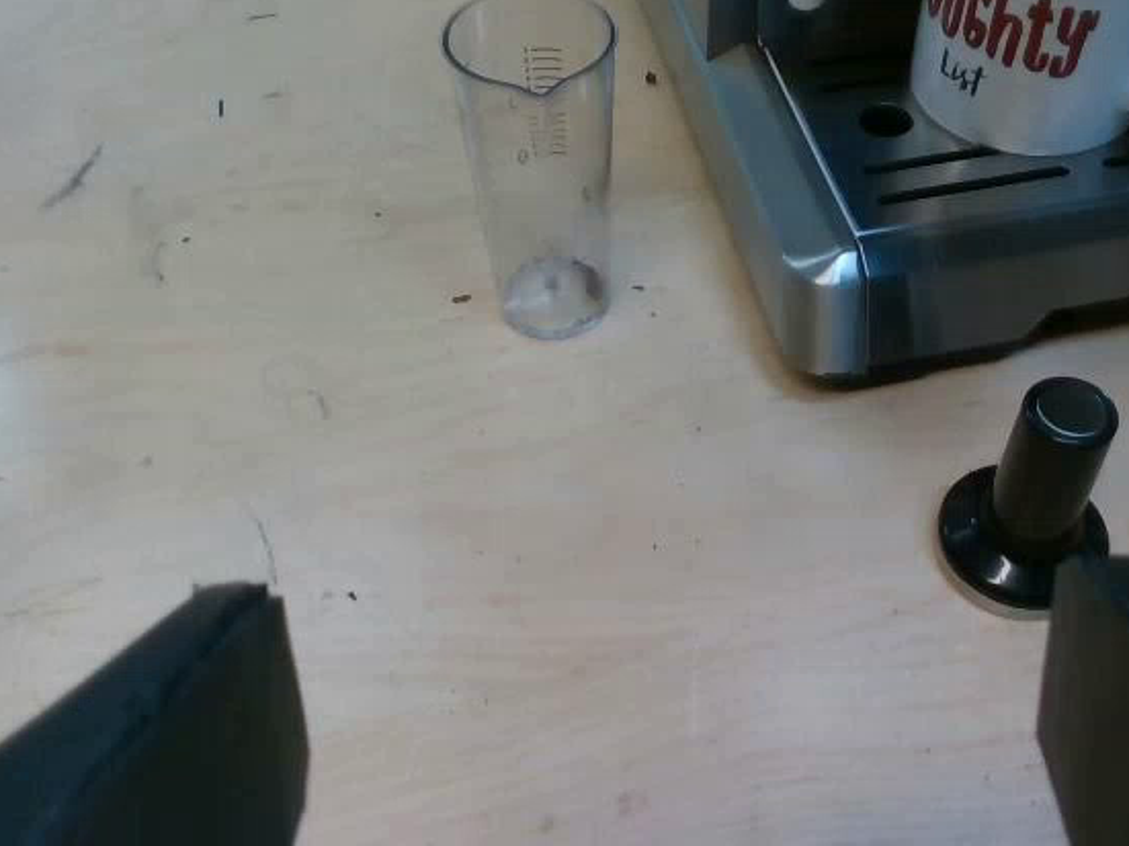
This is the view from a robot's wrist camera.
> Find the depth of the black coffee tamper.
14.3 inches
